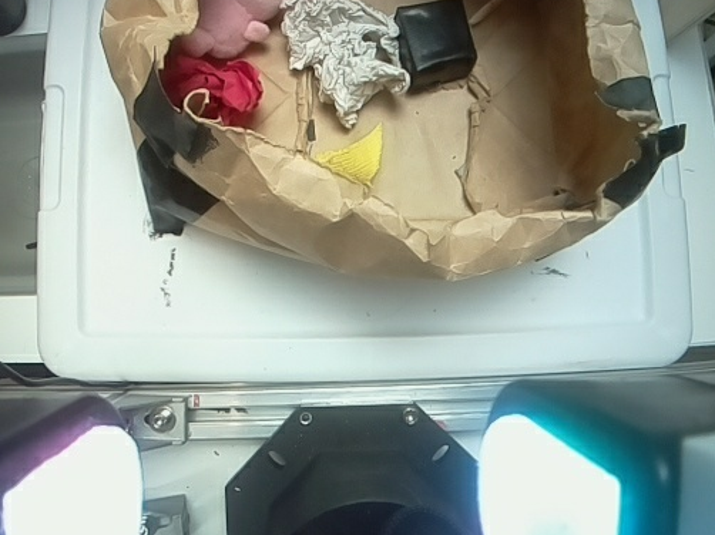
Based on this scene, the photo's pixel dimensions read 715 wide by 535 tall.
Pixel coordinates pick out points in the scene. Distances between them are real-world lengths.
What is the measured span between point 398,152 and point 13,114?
0.867ft

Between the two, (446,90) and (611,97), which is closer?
(611,97)

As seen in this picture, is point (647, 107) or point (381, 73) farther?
point (381, 73)

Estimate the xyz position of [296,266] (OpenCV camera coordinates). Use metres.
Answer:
(-0.037, 0.000, 0.288)

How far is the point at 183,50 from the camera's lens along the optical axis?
255 millimetres

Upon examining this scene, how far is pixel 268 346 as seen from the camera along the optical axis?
28.3 cm

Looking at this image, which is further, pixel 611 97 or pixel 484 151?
pixel 484 151

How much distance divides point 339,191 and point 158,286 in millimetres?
141

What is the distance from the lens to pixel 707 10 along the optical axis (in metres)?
0.286

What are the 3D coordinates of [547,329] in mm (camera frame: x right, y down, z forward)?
(117, 38, 302)

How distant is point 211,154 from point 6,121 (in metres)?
0.203

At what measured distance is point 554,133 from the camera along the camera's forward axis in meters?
0.306

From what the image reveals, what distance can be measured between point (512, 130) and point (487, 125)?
0.016 meters

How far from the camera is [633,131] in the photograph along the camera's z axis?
0.230 metres

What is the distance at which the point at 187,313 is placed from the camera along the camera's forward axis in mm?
279

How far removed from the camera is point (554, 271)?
0.305m

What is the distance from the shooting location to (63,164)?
0.276m

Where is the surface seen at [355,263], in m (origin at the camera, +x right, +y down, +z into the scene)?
(-0.001, -0.002, 0.229)

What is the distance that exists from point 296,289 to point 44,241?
164 mm

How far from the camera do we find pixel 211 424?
27.9cm

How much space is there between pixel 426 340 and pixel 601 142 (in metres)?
0.152
